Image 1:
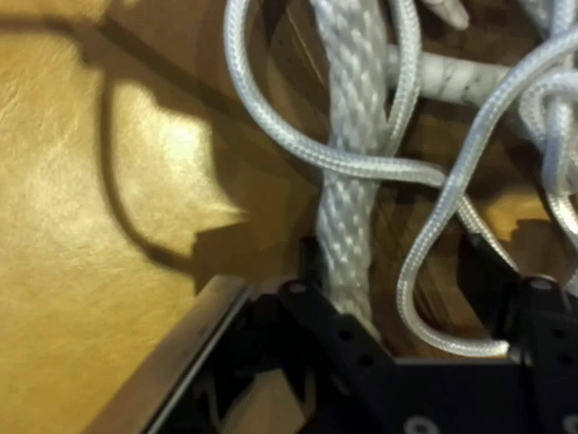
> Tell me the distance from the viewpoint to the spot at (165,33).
~143mm.
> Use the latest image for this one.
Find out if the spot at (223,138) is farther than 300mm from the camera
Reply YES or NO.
NO.
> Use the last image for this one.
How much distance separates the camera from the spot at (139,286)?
~167mm.
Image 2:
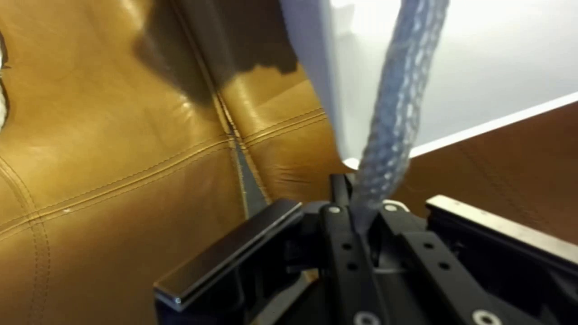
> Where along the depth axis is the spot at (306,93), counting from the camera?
~324mm.
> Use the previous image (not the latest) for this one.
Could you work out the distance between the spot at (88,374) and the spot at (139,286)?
~44mm.
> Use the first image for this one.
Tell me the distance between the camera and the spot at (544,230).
~153mm.
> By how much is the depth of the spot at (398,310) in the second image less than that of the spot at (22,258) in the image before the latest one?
85mm.
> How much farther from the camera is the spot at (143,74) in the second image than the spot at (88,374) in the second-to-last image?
100mm.
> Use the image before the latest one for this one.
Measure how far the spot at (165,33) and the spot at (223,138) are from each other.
~37mm.
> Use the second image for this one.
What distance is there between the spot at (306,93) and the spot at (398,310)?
~265mm.
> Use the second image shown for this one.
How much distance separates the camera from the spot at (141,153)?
~315mm.
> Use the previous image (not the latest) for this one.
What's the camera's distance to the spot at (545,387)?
~75mm.
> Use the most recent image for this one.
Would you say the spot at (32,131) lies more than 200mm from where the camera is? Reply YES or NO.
YES.
